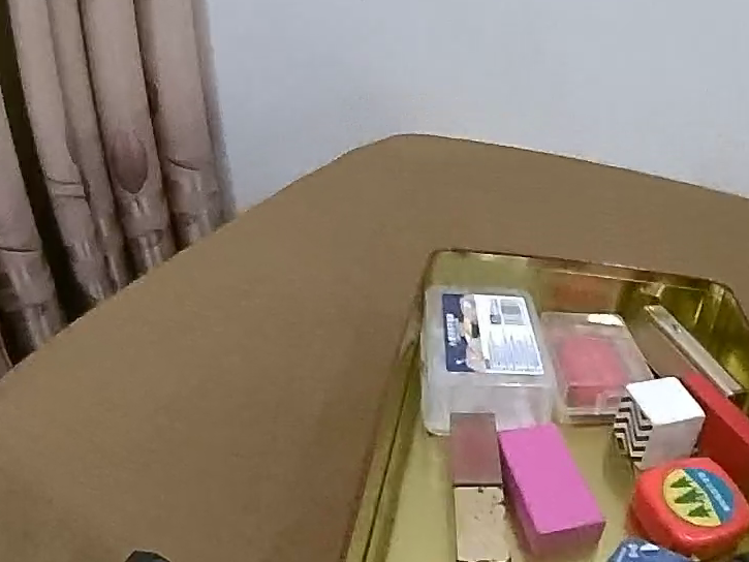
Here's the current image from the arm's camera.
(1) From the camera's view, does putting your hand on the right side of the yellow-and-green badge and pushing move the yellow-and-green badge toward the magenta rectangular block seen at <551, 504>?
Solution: yes
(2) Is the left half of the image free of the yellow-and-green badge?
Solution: yes
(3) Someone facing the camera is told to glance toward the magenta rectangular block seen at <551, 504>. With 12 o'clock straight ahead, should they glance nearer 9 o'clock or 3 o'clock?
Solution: 9 o'clock
